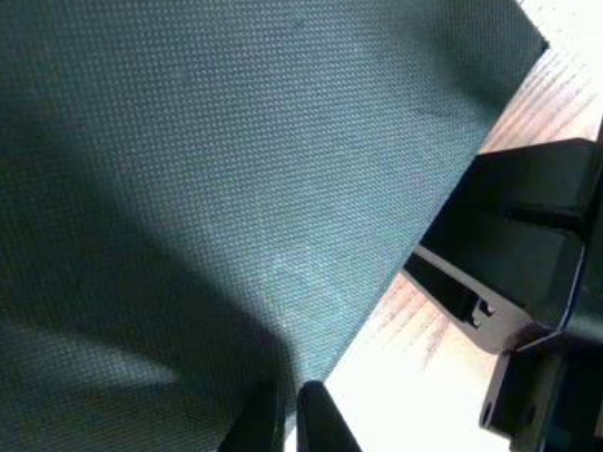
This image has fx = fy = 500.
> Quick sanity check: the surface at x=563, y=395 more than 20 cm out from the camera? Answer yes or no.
No.
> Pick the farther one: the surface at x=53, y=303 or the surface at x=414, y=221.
The surface at x=414, y=221.
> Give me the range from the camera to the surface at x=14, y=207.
About 8.0 cm.
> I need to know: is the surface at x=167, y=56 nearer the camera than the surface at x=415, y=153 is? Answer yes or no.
Yes.
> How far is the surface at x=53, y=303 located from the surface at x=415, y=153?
About 7.8 cm.
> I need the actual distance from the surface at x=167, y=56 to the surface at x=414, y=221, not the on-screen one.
About 6.3 cm.
